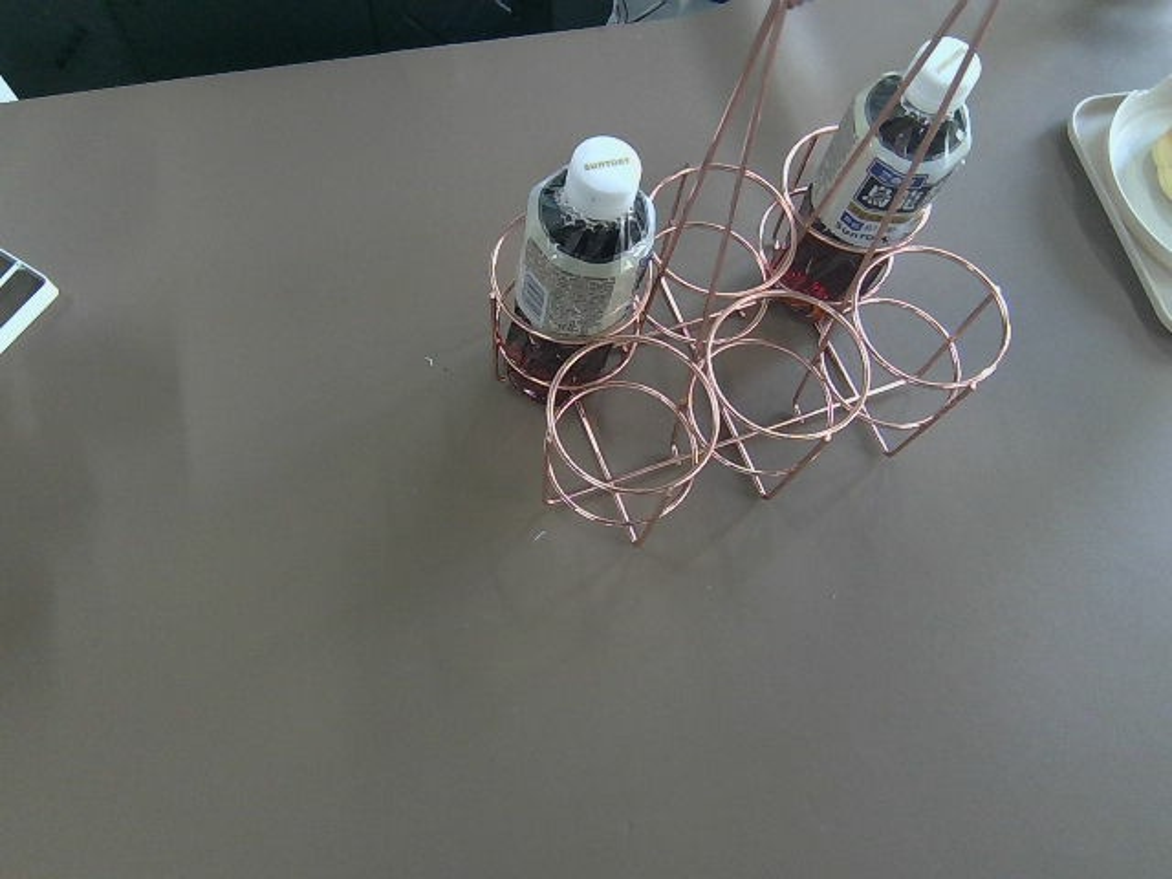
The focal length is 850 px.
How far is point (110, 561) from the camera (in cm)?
49.3
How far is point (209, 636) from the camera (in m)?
0.482
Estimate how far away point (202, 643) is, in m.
0.480
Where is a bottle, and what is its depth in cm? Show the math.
Location: (588, 246)
Endpoints: (520, 259), (641, 279)
Apparent size = sqrt((641 - 520)^2 + (279 - 259)^2) = 123 px
Physical size: about 5.8 cm
Depth = focal length * physical size / apparent size = 850 * 5.8 / 123 = 40.1 cm
